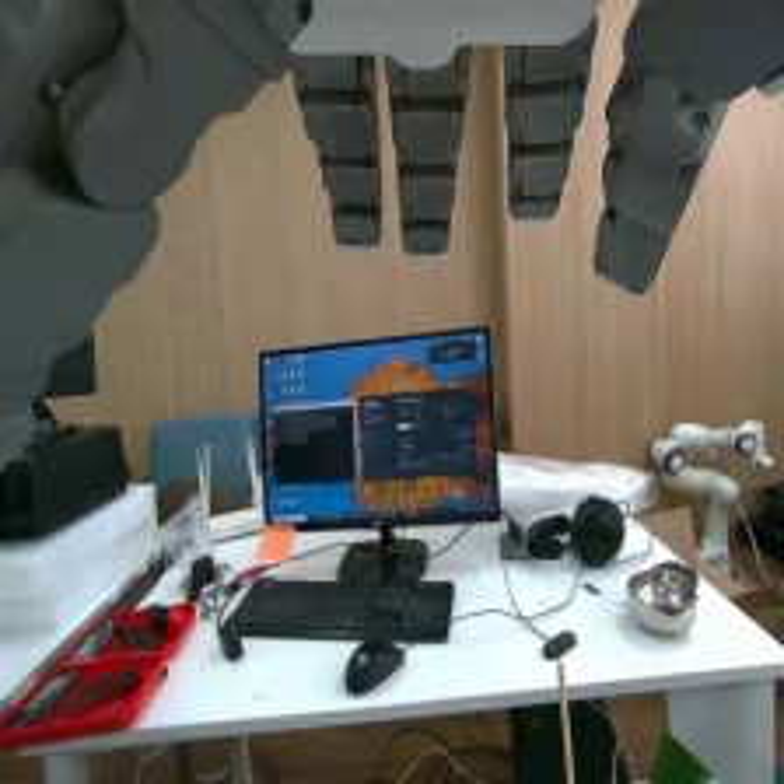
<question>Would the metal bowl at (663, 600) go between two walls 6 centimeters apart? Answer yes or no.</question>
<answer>no</answer>
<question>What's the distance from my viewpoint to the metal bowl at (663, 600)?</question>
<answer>roughly 803 millimeters</answer>
